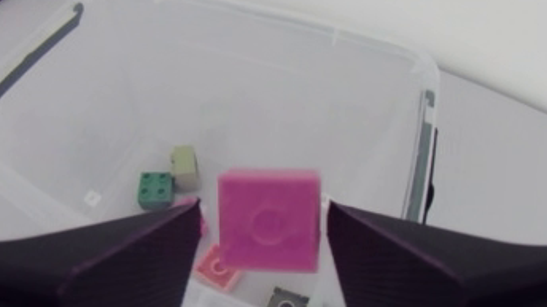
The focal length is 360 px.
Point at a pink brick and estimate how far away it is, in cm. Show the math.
Position in the image: (271, 228)
Opposite edges: (218, 221), (320, 221)
Span in the image = 320 − 218 = 102 px
Actual span ≈ 3.5 cm
Distance = focal length × actual span / span in the image = 360 × 3.5 / 102 = 12.4 cm
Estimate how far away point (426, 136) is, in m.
0.19
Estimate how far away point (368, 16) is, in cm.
48.8
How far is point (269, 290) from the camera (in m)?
0.28
